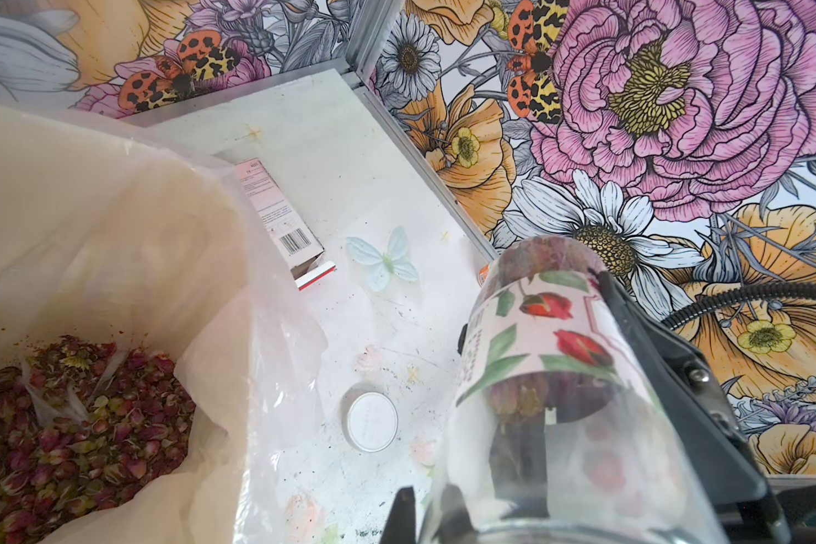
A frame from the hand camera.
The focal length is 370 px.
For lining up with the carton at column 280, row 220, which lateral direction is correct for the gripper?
left
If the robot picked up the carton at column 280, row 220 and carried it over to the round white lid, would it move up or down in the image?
down
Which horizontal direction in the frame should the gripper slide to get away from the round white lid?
right
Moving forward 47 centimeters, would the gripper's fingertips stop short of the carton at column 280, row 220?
nope
